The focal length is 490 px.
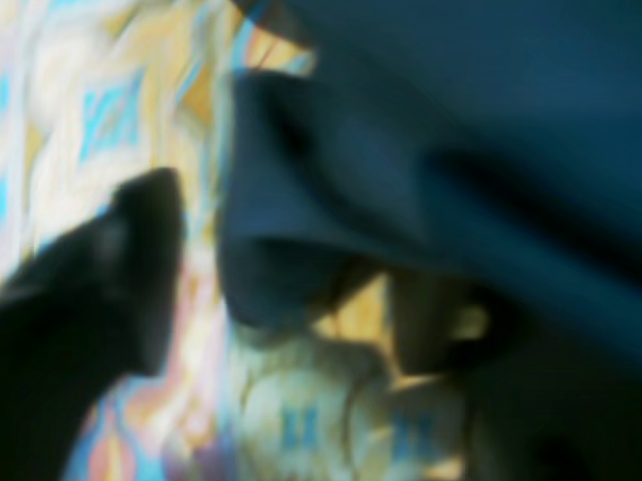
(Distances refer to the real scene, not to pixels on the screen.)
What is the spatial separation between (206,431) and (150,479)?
0.024m

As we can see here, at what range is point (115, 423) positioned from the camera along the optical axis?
14.4 cm

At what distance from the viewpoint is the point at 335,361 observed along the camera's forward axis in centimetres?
12.3

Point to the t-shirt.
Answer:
(526, 38)

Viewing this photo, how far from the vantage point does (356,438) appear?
0.120 m

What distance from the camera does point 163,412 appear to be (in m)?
0.139

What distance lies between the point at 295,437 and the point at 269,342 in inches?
0.97

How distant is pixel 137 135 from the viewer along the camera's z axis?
0.153 meters

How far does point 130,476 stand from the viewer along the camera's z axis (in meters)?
0.141

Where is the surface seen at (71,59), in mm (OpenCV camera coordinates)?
(-88, -64, 167)

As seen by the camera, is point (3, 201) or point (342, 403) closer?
point (342, 403)

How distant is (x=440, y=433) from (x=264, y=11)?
0.123 meters

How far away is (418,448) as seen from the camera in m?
0.114

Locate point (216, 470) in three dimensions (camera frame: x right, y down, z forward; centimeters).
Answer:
(-2.8, 6.2, 13.2)

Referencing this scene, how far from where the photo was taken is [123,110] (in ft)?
0.513

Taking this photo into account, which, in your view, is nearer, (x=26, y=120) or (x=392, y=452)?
(x=392, y=452)

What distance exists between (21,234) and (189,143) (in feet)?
0.242

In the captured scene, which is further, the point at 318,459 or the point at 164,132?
the point at 164,132
